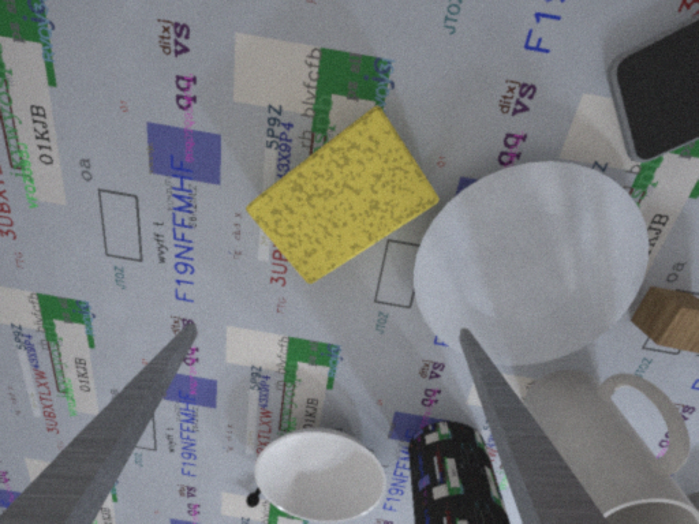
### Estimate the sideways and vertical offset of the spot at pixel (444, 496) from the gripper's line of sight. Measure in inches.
3.2 inches to the right, 8.0 inches down

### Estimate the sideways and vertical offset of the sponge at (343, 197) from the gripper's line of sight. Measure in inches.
0.1 inches to the right, 0.6 inches up

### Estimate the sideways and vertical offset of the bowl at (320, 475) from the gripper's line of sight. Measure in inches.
1.0 inches to the left, 11.4 inches down

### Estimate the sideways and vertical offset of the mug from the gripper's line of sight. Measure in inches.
7.3 inches to the right, 5.4 inches down

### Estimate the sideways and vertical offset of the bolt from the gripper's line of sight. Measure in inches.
3.9 inches to the left, 12.8 inches down

